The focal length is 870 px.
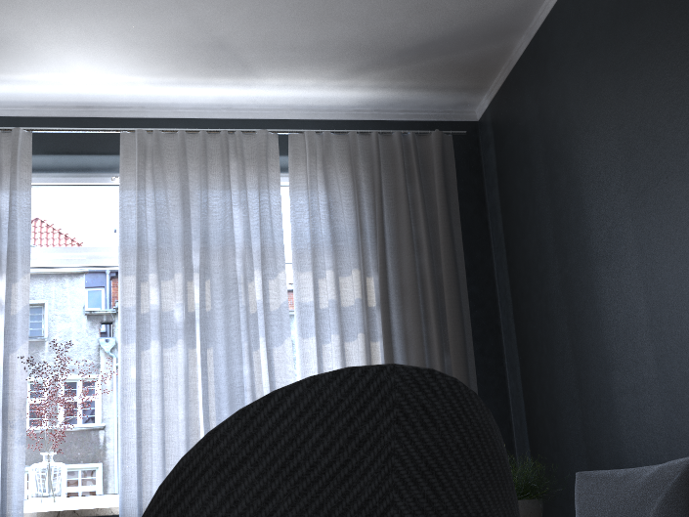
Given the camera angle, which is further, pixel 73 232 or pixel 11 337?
pixel 73 232

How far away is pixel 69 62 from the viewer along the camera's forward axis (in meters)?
4.39

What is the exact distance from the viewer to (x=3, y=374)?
413cm

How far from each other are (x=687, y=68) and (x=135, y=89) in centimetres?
285

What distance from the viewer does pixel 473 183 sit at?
508 cm

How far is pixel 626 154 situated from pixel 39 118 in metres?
3.11

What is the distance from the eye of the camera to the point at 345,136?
4.85 m

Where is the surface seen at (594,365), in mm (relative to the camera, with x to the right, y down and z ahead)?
(1076, 458, 3701)

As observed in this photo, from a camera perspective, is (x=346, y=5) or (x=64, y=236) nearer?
(x=346, y=5)

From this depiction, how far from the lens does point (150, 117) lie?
192 inches

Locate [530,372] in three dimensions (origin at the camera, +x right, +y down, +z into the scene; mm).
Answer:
(954, 588, 4422)

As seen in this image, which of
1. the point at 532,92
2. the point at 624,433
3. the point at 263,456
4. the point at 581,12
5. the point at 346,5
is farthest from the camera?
the point at 532,92

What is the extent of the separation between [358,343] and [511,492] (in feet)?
11.4

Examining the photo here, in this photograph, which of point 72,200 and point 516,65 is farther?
point 72,200

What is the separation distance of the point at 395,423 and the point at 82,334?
408 centimetres

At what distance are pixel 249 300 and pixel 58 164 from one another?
55.0 inches

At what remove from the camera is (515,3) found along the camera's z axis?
4174 mm

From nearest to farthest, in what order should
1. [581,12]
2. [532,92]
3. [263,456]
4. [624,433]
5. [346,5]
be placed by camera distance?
1. [263,456]
2. [624,433]
3. [581,12]
4. [346,5]
5. [532,92]

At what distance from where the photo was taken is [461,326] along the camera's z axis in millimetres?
4577

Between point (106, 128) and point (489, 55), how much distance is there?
6.72 feet

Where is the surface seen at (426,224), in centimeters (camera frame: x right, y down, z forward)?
(44, -18, 471)

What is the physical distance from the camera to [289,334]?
14.6 ft

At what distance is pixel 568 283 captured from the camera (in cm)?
397
